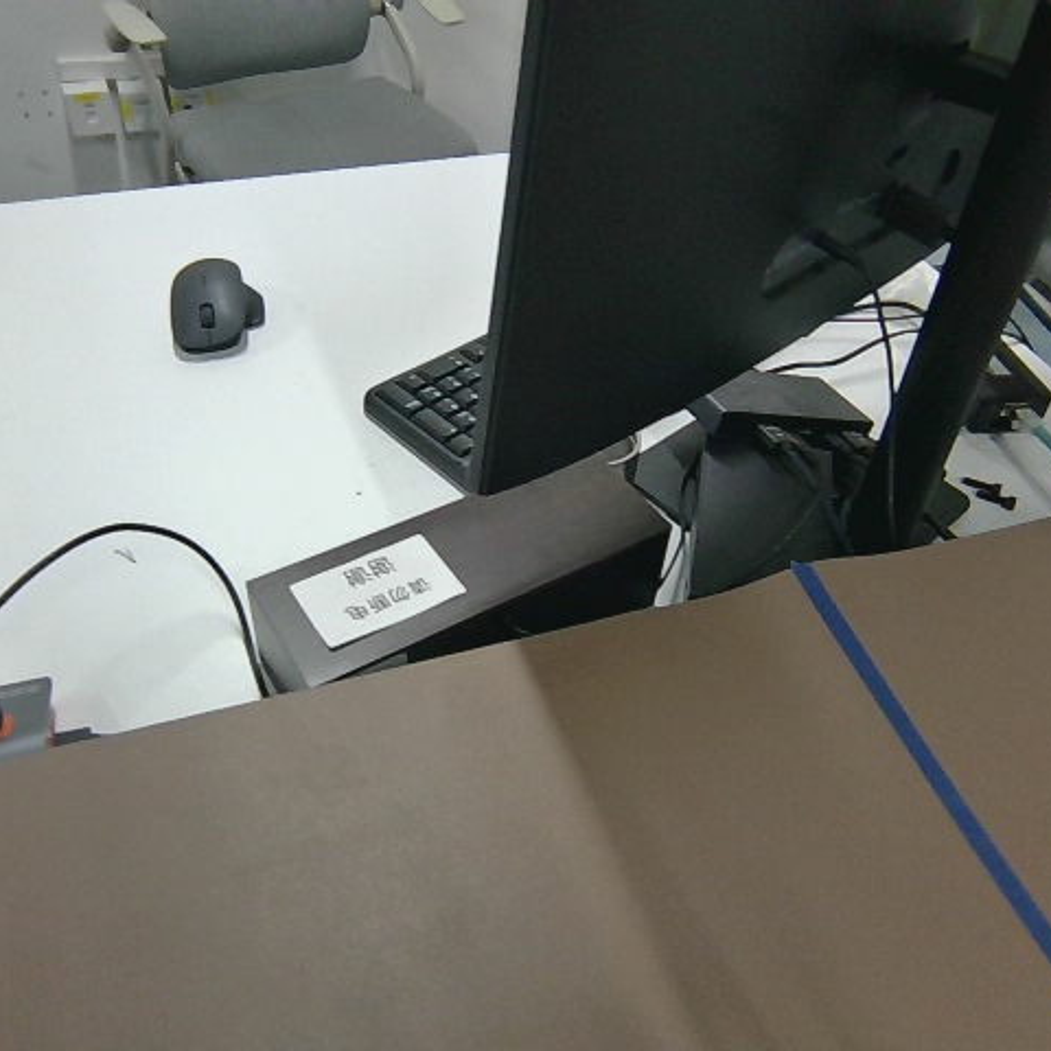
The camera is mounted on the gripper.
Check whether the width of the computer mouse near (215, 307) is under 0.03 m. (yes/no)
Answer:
No
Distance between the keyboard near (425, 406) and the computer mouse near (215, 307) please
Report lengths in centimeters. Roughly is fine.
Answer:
19 cm
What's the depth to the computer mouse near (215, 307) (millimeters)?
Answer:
780 mm
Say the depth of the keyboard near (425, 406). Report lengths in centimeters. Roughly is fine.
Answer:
73 cm
